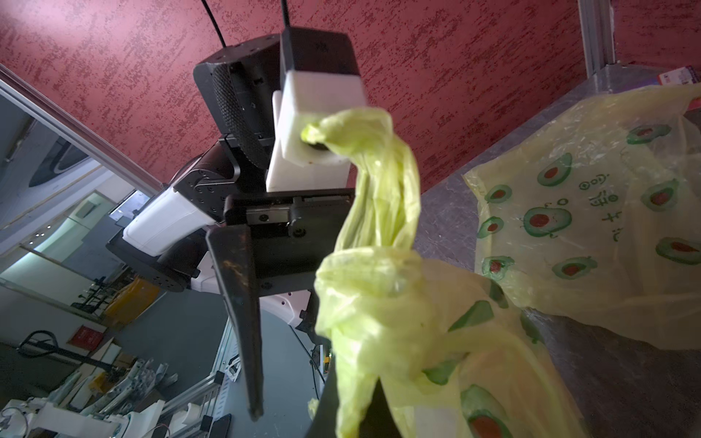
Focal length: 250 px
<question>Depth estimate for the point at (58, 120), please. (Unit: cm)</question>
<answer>Approximately 52.4 cm.</answer>
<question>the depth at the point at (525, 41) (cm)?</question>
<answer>Approximately 54.6 cm.</answer>
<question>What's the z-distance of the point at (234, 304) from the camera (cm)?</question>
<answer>Approximately 11.4 cm.</answer>
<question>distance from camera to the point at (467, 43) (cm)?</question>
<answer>Approximately 53.7 cm.</answer>
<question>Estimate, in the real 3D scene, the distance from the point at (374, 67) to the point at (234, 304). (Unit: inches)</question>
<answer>Approximately 22.1 in.</answer>
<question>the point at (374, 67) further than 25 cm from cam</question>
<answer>Yes.</answer>
